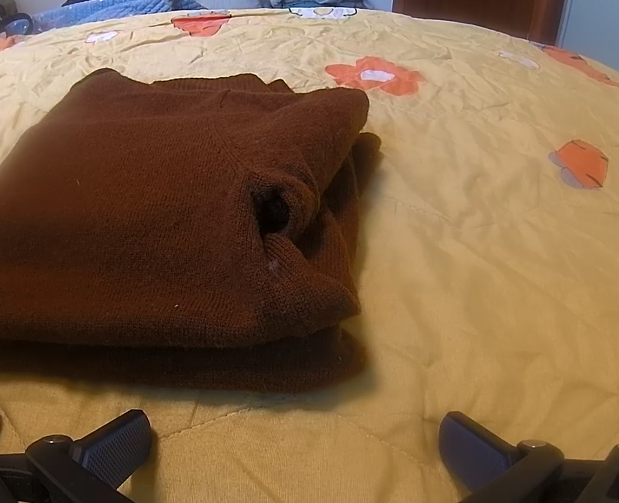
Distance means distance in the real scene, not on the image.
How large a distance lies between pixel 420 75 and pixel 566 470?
409 mm

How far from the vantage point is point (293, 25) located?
1.822ft

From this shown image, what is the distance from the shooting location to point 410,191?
0.247 metres

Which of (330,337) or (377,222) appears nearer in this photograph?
(330,337)

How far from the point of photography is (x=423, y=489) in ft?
0.403

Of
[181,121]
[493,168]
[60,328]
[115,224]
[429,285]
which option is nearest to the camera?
[60,328]

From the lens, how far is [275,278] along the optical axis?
137mm

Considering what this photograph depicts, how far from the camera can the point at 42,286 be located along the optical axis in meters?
0.144

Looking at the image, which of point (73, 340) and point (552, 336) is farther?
point (552, 336)

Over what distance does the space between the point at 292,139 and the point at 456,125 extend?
0.625 feet

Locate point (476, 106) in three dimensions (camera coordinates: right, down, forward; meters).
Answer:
(0.147, -0.133, 0.358)

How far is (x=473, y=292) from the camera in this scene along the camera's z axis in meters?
0.190

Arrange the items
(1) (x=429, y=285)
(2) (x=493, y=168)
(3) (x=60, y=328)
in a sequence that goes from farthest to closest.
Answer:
(2) (x=493, y=168)
(1) (x=429, y=285)
(3) (x=60, y=328)

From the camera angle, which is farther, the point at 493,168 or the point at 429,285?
the point at 493,168

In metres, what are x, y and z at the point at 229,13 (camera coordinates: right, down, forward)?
(-0.123, -0.388, 0.627)

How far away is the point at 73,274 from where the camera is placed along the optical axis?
0.148 metres

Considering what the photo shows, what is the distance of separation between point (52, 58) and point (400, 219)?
0.540 metres

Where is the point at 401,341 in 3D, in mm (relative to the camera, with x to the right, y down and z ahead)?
(36, 35, 168)

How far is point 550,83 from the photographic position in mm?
455

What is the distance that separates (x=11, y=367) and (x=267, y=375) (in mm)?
110

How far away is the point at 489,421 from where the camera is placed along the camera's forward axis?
0.143 metres

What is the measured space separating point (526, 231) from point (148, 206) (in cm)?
19.5

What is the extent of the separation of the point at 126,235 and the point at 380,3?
2.493 m
